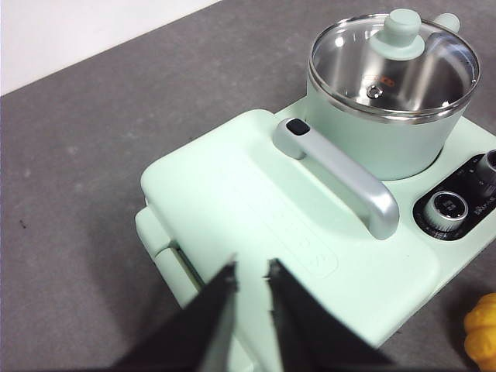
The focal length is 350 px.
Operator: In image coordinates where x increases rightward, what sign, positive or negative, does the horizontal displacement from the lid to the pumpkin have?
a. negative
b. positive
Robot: b.
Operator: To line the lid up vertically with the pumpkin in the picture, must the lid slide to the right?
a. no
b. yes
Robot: b.
